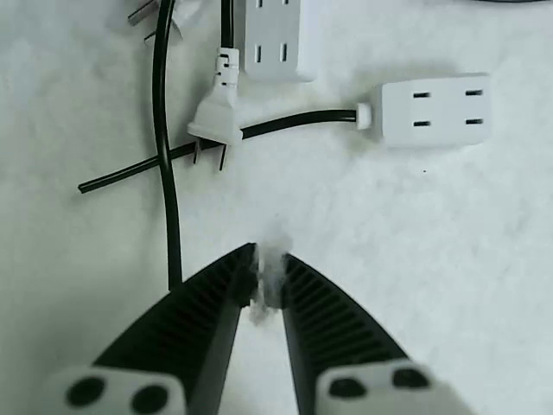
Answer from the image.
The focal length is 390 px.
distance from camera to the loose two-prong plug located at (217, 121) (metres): 0.167
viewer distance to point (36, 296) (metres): 0.190
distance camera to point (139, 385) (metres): 0.073
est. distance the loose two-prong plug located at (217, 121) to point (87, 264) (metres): 0.095
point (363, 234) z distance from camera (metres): 0.187
